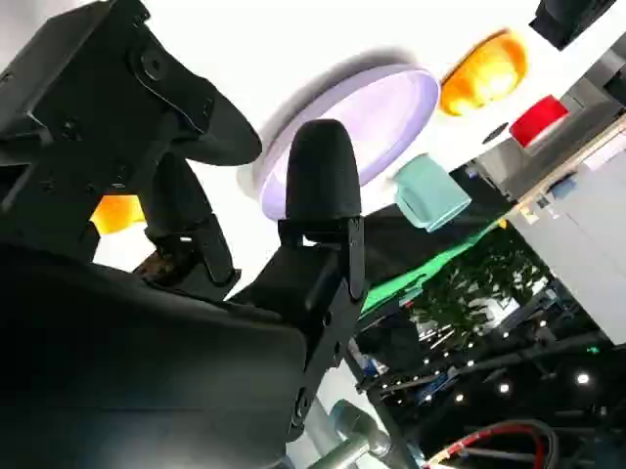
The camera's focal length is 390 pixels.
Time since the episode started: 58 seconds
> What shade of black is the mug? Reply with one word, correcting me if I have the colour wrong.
Teal
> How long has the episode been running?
58 seconds
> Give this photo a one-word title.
Gripper
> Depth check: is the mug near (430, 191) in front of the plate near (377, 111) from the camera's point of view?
No.
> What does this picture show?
A black robotic gripper is held over a white table with a plate, a mug and a few other objects on it.
